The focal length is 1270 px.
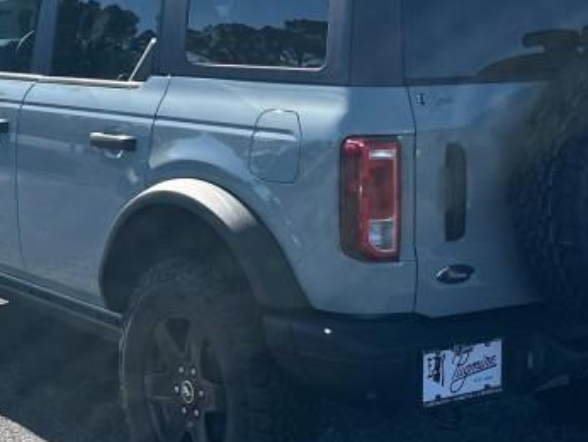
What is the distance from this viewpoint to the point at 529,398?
5.34 meters

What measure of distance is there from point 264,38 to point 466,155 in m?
0.74

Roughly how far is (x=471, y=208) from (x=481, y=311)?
318 millimetres

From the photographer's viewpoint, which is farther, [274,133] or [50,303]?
[50,303]

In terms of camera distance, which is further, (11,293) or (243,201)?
(11,293)

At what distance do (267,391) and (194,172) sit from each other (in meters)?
0.71

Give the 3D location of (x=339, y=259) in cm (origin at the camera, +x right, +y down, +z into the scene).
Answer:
(12, 11, 351)

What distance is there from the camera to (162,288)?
3.98m

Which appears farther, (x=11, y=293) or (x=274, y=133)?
(x=11, y=293)

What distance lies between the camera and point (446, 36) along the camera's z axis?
3.64 metres

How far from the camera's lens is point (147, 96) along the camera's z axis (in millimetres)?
4192

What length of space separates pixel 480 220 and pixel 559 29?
2.30 ft

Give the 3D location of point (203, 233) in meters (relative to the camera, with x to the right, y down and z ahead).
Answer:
(-0.28, 0.04, 3.97)

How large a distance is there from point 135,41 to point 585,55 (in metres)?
1.57

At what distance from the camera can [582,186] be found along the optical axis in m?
3.46

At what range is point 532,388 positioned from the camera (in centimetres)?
383

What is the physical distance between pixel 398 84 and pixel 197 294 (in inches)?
35.5

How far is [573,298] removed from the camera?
11.8ft

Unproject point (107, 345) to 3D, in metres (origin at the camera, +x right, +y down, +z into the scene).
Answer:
(-0.88, 0.59, 6.00)

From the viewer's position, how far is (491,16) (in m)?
3.76

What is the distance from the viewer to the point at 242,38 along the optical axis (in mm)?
3942
